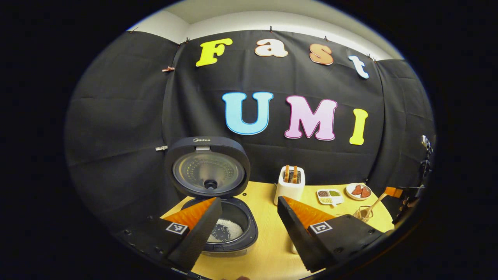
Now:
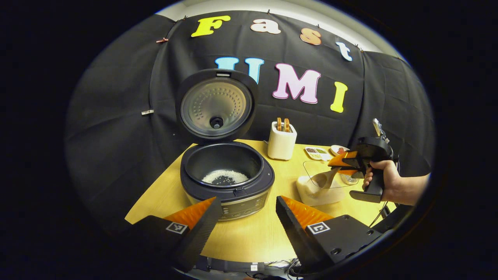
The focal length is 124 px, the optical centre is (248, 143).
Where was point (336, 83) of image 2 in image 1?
[355, 110]
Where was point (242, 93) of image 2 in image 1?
[230, 162]
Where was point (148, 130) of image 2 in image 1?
[162, 165]
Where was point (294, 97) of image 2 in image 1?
[308, 135]
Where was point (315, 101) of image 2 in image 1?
[332, 137]
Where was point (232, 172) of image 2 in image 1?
[229, 222]
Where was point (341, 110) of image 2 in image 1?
[361, 142]
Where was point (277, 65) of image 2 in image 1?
[288, 98]
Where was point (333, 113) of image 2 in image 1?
[352, 147]
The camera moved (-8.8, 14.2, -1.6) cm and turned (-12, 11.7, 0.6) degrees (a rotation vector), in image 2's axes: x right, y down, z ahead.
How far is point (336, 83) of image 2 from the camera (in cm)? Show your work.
Same point in image 1: (355, 110)
Lens distortion: too large to triangulate
Depth by eye ≈ 69.0 cm
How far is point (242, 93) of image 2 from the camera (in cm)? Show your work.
Same point in image 1: (230, 162)
Lens distortion: too large to triangulate
Depth by eye ≈ 30.7 cm
